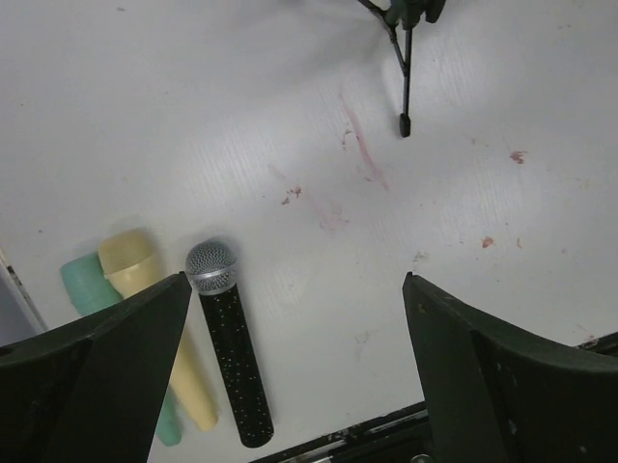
The black microphone seen at x=232, y=362 — how far ahead of the fingertips along the approach axis?
1: 0.009 m 2: 0.067 m 3: 0.034 m 4: 0.018 m
Answer: 2
hmm, the black microphone seen at x=232, y=362... left of my hand or right?
1: left 2: right
Answer: 1
